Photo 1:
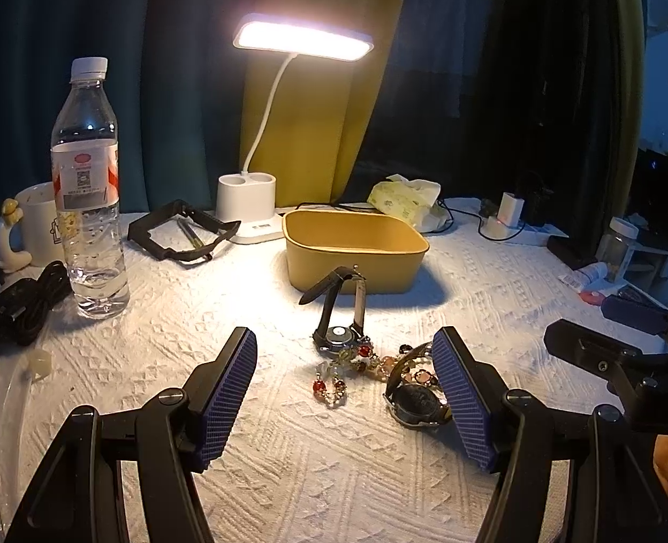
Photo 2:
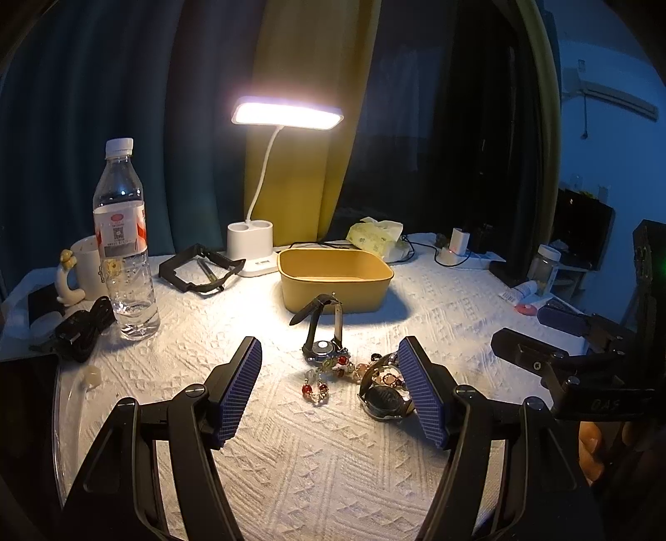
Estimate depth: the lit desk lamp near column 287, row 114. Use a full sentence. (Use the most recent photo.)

Relative to the camera, the lit desk lamp near column 287, row 114 sits at a depth of 281 millimeters.

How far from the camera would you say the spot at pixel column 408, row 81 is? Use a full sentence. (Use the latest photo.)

The spot at pixel column 408, row 81 sits 723 millimeters from the camera.

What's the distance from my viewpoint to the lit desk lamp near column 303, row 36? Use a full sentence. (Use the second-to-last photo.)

The estimated depth of the lit desk lamp near column 303, row 36 from the camera is 265 millimeters.

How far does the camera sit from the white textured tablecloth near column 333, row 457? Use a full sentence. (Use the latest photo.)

The range from the camera to the white textured tablecloth near column 333, row 457 is 163 millimeters.

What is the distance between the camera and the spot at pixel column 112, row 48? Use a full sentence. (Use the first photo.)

The camera sees the spot at pixel column 112, row 48 at a depth of 296 millimeters.

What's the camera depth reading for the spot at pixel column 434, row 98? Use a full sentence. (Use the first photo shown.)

Relative to the camera, the spot at pixel column 434, row 98 sits at a depth of 745 millimeters.

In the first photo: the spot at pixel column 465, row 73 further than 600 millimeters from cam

Yes.

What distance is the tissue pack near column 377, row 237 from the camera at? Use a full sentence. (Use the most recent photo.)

The estimated depth of the tissue pack near column 377, row 237 from the camera is 529 millimeters.

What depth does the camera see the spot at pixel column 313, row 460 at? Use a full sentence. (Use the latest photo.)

From where the picture was taken, the spot at pixel column 313, row 460 is about 159 millimeters away.

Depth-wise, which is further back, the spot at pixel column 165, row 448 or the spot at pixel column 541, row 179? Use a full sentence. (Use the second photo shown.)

Between the spot at pixel column 165, row 448 and the spot at pixel column 541, row 179, the more distant from the lens is the spot at pixel column 541, row 179.

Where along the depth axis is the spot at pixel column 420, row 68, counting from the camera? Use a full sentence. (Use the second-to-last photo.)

The estimated depth of the spot at pixel column 420, row 68 from the camera is 689 millimeters.

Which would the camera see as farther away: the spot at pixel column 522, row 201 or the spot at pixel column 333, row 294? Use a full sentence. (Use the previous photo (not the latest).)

Between the spot at pixel column 333, row 294 and the spot at pixel column 522, row 201, the one that lies farther from the camera is the spot at pixel column 522, row 201.

